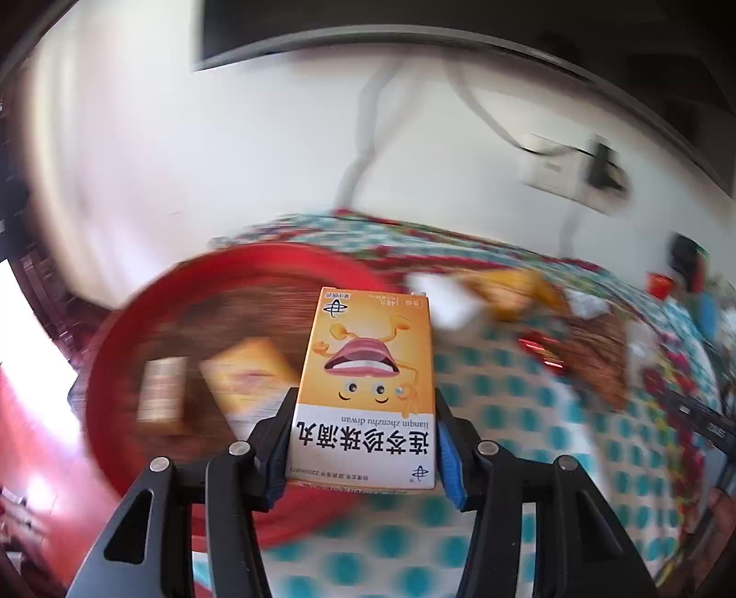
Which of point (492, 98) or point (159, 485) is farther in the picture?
point (492, 98)

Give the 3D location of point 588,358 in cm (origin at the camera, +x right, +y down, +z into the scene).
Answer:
(19.9, 3.6, 18.9)

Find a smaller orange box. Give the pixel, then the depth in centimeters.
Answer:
(243,382), 19.2 centimeters

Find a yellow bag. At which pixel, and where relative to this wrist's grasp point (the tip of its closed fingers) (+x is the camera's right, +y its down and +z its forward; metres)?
(511, 294), offset (0.141, -0.056, 0.110)

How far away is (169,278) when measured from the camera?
28.6cm

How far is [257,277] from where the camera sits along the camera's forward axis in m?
0.342

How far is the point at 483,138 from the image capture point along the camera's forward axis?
0.333 meters

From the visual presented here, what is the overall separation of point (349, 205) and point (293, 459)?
1.502 feet

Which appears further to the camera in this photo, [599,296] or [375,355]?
[599,296]

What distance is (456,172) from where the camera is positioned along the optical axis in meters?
0.384

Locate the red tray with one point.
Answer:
(115, 331)

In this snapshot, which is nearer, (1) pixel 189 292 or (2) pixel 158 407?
(2) pixel 158 407

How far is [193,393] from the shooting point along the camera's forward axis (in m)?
0.213

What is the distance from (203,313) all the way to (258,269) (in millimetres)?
92

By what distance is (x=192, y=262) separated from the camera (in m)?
0.304

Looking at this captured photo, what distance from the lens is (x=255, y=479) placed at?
0.206 ft

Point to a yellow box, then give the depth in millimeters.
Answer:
(368, 382), 100 millimeters

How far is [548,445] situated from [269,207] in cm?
57.4

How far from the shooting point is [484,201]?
0.401m

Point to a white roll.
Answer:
(441, 303)

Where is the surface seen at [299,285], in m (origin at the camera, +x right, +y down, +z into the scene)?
(-0.075, -0.037, 0.329)

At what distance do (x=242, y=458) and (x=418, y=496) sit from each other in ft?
0.479

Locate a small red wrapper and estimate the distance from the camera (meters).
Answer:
[543, 354], 0.243 meters
